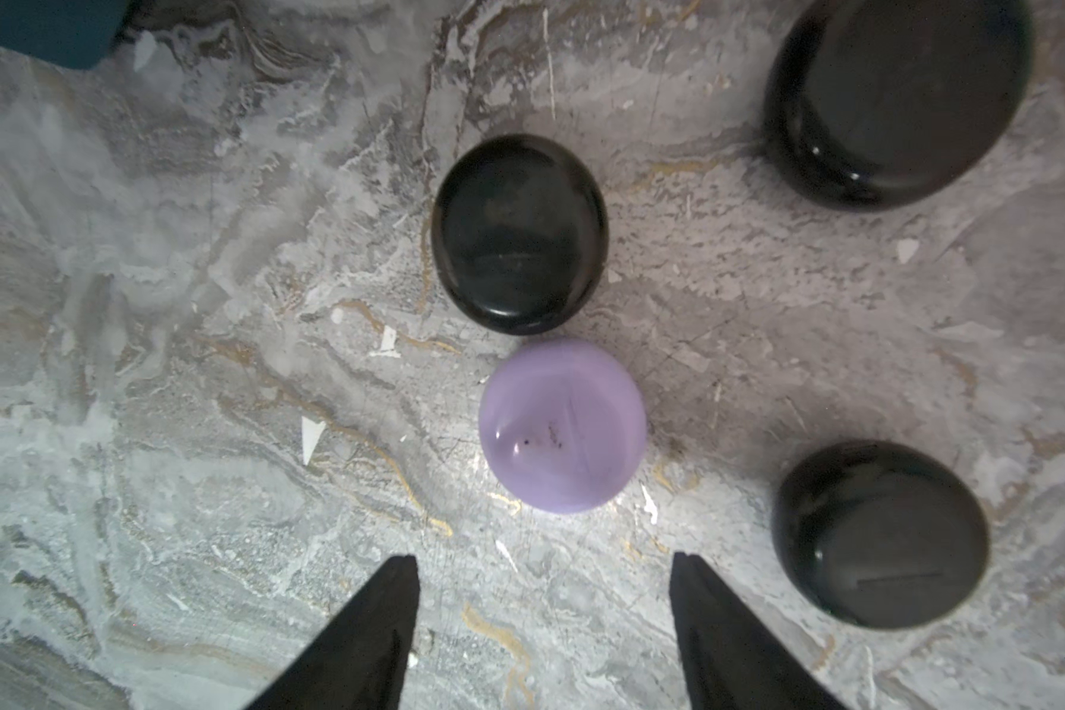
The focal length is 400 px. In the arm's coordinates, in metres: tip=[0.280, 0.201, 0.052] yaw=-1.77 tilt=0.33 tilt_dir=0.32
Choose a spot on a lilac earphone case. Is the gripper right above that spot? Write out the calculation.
Lilac earphone case: at (563, 426)
Going straight down, the gripper lands at: (563, 518)
Error right in the image ≈ 0.001 m
Error up in the image ≈ 0.028 m
Image right, in the arm's axes = (cos(yaw), sin(yaw)) = (cos(-1.77), sin(-1.77)) = (-0.198, -0.980)
Image up, in the arm's axes = (-sin(yaw), cos(yaw)) = (0.980, -0.198)
Move = error right · image right + error up · image up = 0.001 · (-0.198, -0.980) + 0.028 · (0.980, -0.198) = (0.027, -0.007) m
Target = tip + move = (0.280, 0.201) + (0.027, -0.007) = (0.307, 0.194) m
Length of the move = √(0.027² + (-0.007)²) = 0.028 m
Lined up (within 0.02 m)? 0.028 ≥ 0.02, so no
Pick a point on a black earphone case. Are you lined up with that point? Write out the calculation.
Black earphone case: at (520, 233)
Going straight down, the gripper lands at: (563, 518)
Error right in the image ≈ -0.011 m
Error up in the image ≈ 0.075 m
Image right, in the arm's axes = (cos(yaw), sin(yaw)) = (cos(-1.77), sin(-1.77)) = (-0.198, -0.980)
Image up, in the arm's axes = (-sin(yaw), cos(yaw)) = (0.980, -0.198)
Move = error right · image right + error up · image up = -0.011 · (-0.198, -0.980) + 0.075 · (0.980, -0.198) = (0.076, -0.004) m
Target = tip + move = (0.280, 0.201) + (0.076, -0.004) = (0.356, 0.197) m
Length of the move = √(0.076² + (-0.004)²) = 0.076 m
Lined up (within 0.02 m)? 0.076 ≥ 0.02, so no
